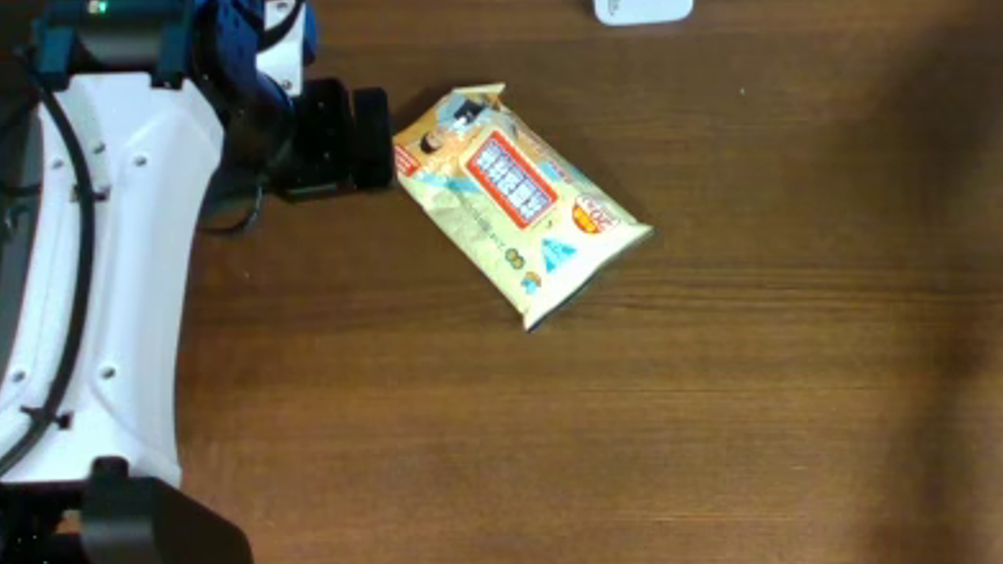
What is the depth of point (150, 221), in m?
0.481
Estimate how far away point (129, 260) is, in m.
0.470
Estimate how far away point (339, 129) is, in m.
0.696
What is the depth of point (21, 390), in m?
0.446
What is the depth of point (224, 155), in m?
0.625
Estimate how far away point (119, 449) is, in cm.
43.5
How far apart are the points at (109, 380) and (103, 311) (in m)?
0.030
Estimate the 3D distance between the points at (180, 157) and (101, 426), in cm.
12.6
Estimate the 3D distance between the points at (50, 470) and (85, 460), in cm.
1.3
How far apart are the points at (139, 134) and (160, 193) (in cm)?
2.7
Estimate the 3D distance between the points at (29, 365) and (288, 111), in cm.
24.7
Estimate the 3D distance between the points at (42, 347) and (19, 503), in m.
0.062
